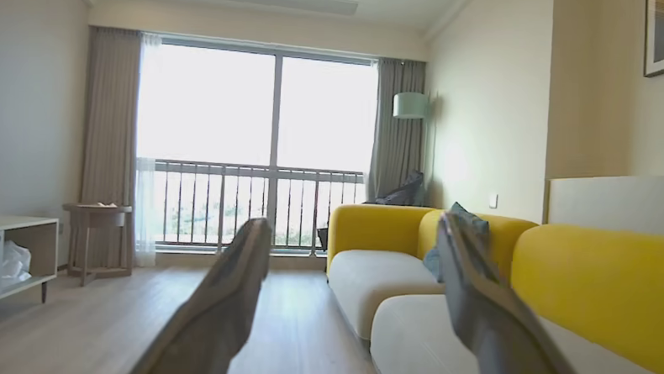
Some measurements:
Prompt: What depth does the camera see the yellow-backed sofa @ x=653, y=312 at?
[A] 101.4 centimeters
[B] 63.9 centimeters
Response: [A]

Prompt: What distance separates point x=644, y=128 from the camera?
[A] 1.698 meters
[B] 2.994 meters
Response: [A]

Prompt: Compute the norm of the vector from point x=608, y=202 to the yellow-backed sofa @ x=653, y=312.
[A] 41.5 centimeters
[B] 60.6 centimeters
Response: [B]

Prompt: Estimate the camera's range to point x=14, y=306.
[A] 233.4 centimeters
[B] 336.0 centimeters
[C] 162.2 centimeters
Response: [A]

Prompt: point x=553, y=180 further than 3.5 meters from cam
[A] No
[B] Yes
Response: [A]

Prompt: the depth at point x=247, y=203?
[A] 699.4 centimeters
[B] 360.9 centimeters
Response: [B]

